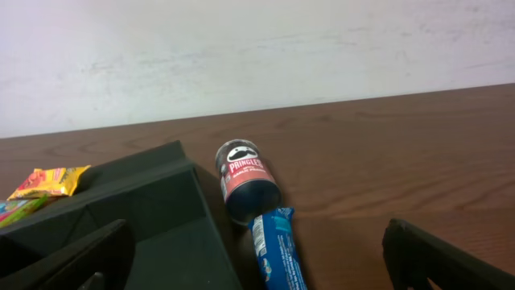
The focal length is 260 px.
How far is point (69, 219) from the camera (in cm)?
27.4
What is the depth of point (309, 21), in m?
0.51
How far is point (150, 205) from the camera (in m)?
0.30
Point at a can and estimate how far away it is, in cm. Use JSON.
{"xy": [251, 192], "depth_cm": 29.0}
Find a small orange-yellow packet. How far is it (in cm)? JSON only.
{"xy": [54, 182], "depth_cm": 42.1}
